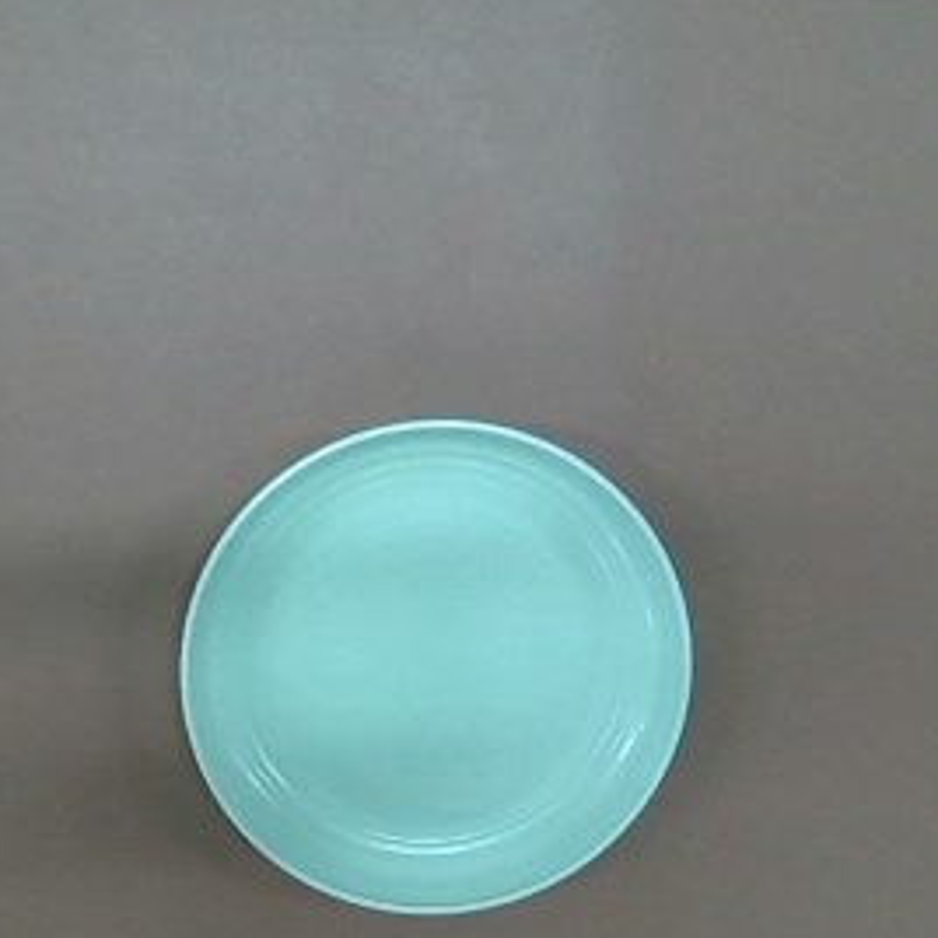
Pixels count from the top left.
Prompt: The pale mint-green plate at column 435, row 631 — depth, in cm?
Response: roughly 53.8 cm

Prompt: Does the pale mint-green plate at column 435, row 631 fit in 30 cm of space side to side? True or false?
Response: true

